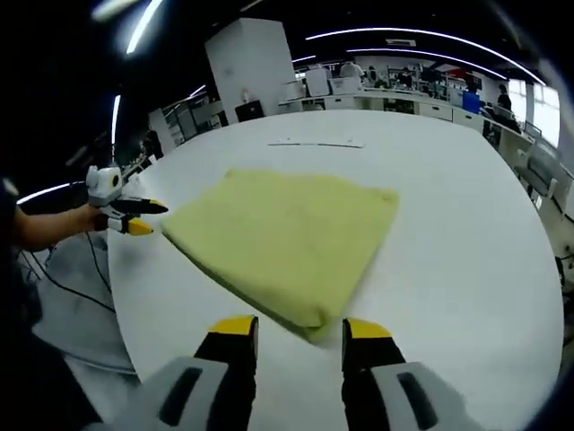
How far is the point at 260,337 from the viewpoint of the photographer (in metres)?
0.143

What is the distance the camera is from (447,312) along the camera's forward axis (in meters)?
0.116

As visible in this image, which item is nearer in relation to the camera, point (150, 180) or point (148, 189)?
point (148, 189)

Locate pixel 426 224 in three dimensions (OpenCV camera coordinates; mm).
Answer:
(160, -7, 194)

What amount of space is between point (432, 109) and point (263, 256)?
2313 millimetres

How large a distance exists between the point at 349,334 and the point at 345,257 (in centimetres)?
10.3

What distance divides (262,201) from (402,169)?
0.258 m

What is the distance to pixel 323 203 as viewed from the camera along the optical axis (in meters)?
0.257

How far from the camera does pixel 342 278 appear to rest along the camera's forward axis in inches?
6.47

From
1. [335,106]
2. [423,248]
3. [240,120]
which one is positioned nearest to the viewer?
[423,248]

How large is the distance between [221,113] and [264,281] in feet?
12.435

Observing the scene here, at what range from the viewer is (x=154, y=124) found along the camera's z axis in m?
3.850

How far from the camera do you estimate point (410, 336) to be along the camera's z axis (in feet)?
0.376

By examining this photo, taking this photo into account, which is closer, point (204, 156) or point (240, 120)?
point (204, 156)

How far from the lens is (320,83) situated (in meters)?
1.841

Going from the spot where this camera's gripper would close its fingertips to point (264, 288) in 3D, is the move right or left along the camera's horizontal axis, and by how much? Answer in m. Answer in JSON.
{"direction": "left", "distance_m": 0.042}

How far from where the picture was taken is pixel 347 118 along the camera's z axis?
692 millimetres

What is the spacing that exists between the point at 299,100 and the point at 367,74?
3590mm

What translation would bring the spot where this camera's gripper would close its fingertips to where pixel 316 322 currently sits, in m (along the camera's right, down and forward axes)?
(0.004, 0.018, 0.011)

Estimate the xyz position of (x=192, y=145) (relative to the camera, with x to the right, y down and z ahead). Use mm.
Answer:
(-737, -598, 1097)

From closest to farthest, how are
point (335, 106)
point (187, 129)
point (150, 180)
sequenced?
point (150, 180) → point (335, 106) → point (187, 129)

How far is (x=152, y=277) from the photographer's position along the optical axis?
0.724 ft

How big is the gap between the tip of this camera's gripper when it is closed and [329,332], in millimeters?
32

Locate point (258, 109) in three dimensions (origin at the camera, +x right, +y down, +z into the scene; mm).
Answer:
(-556, -1767, 2338)

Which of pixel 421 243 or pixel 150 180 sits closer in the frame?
pixel 421 243

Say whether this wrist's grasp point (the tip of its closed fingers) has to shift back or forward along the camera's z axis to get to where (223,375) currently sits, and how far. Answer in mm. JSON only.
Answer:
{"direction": "back", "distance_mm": 78}

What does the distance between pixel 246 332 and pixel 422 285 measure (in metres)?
0.155
